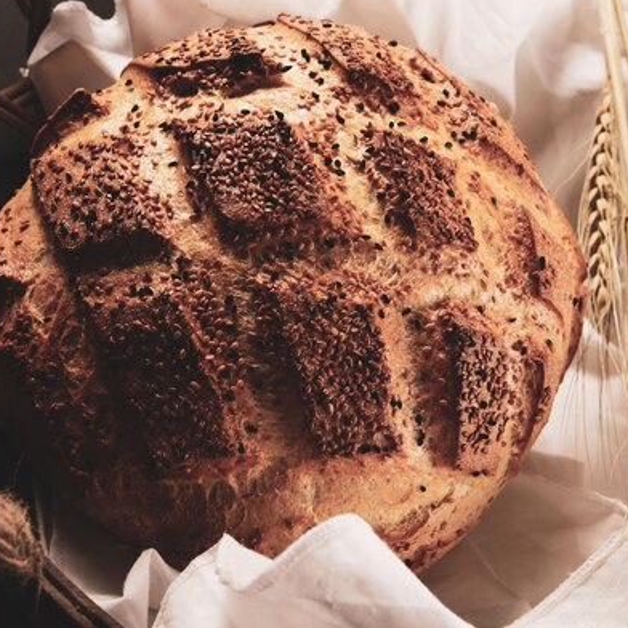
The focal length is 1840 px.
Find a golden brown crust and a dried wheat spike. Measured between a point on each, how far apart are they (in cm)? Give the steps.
Golden brown crust: pixel (279, 295), depth ~ 58.0 cm
Dried wheat spike: pixel (599, 218), depth ~ 67.2 cm
Difference across the image ~ 11.7 cm
Depth difference = 67.2 - 58.0 = 9.2 cm
Distance = sqrt(difference across the image**2 + depth difference**2) = sqrt(11.7**2 + 9.2**2) = 14.9 cm
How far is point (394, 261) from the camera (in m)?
0.595
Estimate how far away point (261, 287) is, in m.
0.581
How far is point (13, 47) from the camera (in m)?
0.774
